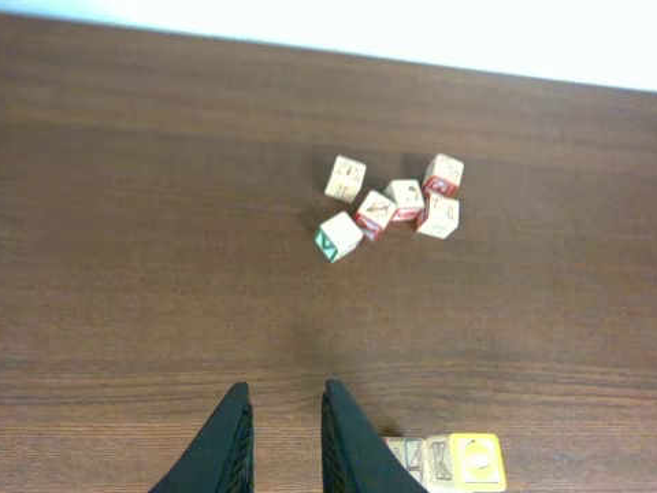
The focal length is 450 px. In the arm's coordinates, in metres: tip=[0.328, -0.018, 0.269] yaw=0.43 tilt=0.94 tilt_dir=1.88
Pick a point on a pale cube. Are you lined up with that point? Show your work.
Pale cube: at (349, 170)
Going straight down, the gripper lands at: (232, 453)
Gap right in the picture ≈ 0.097 m
Gap up in the picture ≈ 0.252 m
Picture right, in the arm's axes = (cos(yaw), sin(yaw)) = (cos(0.43), sin(0.43)) = (0.909, 0.417)
Picture up, in the arm's axes = (-sin(yaw), cos(yaw)) = (-0.417, 0.909)
Move = gap right × picture right + gap up × picture up = 0.097 × (0.909, 0.417) + 0.252 × (-0.417, 0.909) = (-0.017, 0.270) m
Goal = tip + move = (0.328, -0.018) + (-0.017, 0.270) = (0.311, 0.252) m
Distance to move = √((-0.017)² + 0.270²) = 0.271 m
Lined up (within 0.02 m)? 0.271 ≥ 0.02, so no
